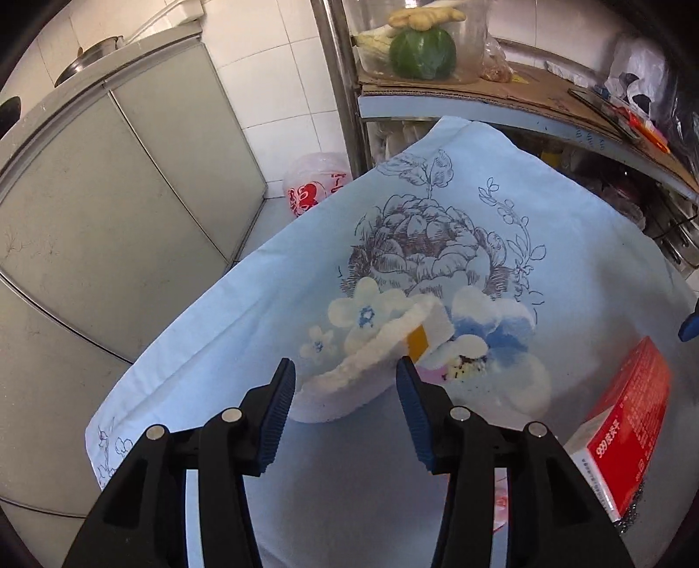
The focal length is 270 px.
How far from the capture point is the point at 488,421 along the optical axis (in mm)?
120

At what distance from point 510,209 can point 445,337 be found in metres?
0.133

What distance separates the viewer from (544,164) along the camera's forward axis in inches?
7.63

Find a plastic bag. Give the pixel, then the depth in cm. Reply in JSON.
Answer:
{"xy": [315, 184], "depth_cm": 71.4}

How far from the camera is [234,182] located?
76.8cm

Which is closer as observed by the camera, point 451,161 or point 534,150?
point 451,161

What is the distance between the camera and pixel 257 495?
11.5cm

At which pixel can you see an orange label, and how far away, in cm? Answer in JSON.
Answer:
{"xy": [416, 343], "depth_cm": 13.2}

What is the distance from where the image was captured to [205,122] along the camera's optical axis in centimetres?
56.9

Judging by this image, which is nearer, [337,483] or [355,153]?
[337,483]

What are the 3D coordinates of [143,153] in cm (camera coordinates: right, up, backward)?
(-45.1, 31.7, -40.2)

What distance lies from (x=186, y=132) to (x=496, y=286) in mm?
756

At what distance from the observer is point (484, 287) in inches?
6.26

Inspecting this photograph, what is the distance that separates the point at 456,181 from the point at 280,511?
0.263m

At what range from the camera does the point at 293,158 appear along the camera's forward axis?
2.797ft

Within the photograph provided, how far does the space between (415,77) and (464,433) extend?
40.2 centimetres

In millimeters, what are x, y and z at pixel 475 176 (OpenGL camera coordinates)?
(111, 105, -200)

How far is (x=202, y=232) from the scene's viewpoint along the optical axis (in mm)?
654

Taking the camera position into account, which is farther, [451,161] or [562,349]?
[451,161]

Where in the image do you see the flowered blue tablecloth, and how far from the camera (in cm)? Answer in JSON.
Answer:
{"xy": [568, 210], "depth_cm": 17.4}
